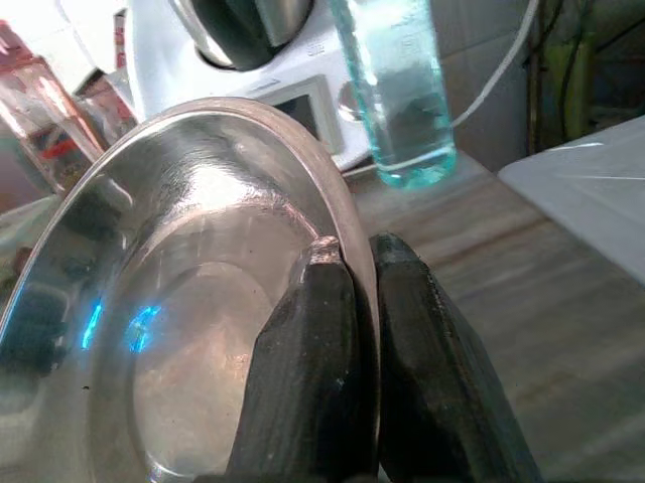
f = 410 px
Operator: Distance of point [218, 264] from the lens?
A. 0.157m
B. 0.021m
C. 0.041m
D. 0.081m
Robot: A
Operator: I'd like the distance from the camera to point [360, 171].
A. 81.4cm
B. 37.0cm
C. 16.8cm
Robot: B
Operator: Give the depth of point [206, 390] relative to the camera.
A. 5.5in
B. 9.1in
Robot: A
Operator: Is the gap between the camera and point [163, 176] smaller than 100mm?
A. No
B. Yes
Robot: A
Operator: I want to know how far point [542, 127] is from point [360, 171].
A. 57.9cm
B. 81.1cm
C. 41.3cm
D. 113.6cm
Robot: C
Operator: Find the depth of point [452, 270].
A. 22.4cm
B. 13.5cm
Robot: A
